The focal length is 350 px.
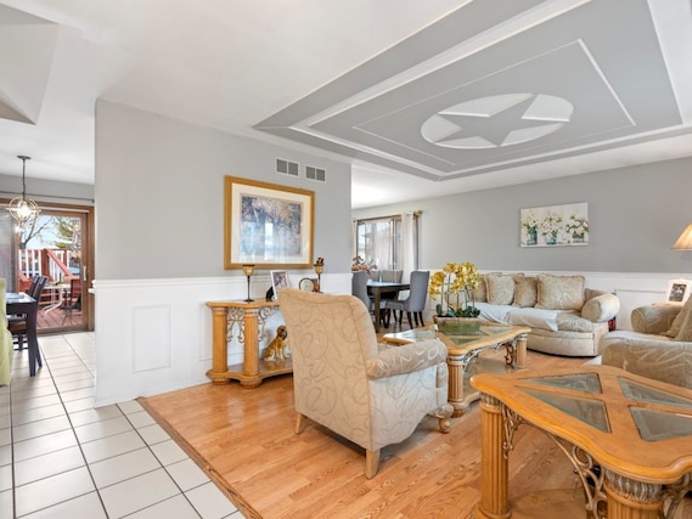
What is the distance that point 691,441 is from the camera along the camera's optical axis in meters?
1.03

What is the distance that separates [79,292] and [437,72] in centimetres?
642

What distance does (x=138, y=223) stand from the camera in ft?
9.92

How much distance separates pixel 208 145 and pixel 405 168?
8.42 feet

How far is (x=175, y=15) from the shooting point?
1846mm

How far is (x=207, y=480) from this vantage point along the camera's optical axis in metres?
1.87

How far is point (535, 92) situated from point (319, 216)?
2511mm

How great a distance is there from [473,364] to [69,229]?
6.58 meters

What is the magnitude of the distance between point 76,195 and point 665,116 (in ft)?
24.7

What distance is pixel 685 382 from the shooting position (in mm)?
1716

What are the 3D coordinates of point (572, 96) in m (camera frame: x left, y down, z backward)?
(-1.75, -1.26, -2.71)

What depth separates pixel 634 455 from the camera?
970 mm

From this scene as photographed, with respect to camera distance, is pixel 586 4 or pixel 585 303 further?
pixel 585 303

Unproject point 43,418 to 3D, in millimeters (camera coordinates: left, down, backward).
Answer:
(2219, 1168, -2604)

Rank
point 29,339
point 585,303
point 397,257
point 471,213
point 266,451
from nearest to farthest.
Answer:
point 266,451
point 29,339
point 585,303
point 471,213
point 397,257

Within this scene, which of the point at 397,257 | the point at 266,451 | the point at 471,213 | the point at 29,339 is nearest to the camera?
the point at 266,451

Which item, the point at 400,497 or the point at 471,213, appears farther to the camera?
the point at 471,213

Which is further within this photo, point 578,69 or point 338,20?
point 578,69

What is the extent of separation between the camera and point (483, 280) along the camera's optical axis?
5.48 m

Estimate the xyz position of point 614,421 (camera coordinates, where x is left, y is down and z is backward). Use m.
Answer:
(-0.91, 0.55, -1.18)

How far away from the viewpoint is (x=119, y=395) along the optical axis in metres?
2.91

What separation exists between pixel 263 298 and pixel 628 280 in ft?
15.3

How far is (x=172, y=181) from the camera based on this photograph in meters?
3.21
